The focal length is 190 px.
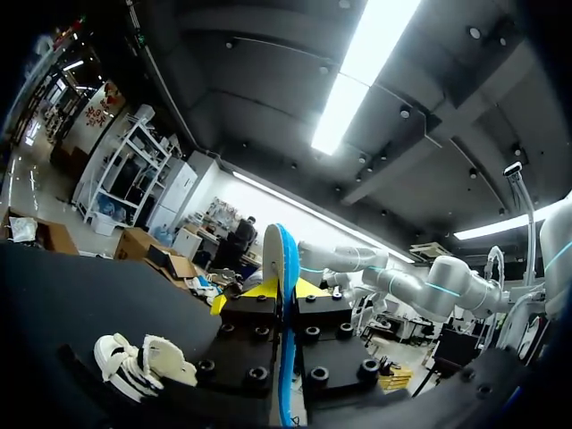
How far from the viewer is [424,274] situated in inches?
187.45

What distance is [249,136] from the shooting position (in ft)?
14.637

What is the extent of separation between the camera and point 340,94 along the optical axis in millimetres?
1440

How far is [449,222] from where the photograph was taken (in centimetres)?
341.1

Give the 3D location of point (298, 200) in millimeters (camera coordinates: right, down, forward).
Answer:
(265, -229, 4878)

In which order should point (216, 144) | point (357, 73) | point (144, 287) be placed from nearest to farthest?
1. point (144, 287)
2. point (357, 73)
3. point (216, 144)

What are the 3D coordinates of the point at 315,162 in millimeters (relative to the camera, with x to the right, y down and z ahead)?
(634, -1101, 4274)

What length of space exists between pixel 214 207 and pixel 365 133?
13.287 feet

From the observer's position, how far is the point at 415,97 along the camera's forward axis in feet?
4.642

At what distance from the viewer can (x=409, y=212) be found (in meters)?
4.110

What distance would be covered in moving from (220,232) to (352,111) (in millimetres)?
4186

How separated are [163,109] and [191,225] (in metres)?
2.733

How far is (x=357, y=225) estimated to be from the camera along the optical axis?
4.668 m

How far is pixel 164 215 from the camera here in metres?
3.576

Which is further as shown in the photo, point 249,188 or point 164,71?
point 249,188

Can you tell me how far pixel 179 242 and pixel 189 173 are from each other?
1.590 m

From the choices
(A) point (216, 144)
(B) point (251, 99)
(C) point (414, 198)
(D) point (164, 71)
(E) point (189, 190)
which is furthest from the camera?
(A) point (216, 144)

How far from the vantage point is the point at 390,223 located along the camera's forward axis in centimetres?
479.7

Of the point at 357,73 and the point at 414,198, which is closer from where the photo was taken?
the point at 357,73

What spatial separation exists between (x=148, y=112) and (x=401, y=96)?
3722 mm

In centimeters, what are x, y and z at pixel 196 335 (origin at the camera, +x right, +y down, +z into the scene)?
(-25.8, 35.6, 39.8)

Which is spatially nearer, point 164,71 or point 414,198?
point 164,71

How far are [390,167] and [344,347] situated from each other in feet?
10.312
